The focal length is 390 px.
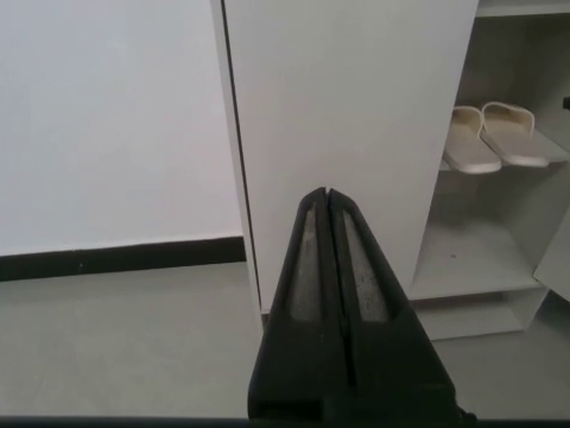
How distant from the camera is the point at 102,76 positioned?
25.22 inches

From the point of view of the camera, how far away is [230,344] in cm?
73.2

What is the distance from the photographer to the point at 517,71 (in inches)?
26.39

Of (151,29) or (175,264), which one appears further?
(175,264)

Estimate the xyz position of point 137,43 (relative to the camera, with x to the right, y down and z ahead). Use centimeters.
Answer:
(-23.3, -26.9, 61.7)

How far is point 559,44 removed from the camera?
565 mm

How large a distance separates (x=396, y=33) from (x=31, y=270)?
0.85 meters

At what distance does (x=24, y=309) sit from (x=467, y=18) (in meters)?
0.92

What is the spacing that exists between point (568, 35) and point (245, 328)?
71.6cm

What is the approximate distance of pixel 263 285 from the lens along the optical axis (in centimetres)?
56.6

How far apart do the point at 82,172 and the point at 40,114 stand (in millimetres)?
119

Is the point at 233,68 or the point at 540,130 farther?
the point at 540,130

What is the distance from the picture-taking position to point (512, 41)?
64.9cm

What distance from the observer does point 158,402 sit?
0.66 metres

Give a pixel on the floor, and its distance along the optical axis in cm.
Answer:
[95,333], 76.0 cm

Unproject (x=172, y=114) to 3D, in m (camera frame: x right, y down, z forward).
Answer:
(-0.195, -0.173, 0.682)

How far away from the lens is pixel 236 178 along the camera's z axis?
448mm
